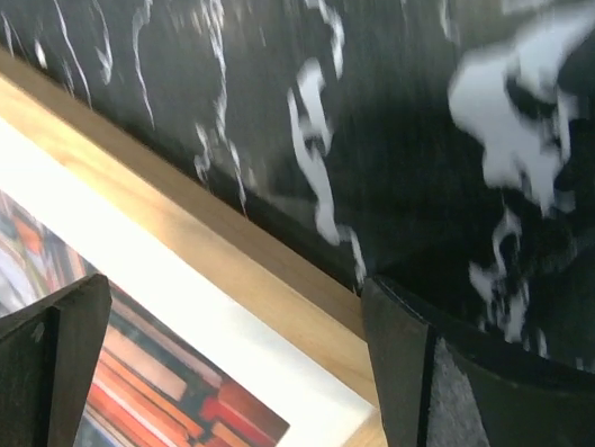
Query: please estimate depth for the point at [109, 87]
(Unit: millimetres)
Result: 176 mm
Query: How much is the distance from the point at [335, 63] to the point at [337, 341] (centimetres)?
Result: 8.4 cm
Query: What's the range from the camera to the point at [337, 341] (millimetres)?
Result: 156 mm
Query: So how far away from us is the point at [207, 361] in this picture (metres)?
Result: 0.214 m
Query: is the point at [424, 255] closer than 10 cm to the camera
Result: No
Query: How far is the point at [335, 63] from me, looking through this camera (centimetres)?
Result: 13.1 cm
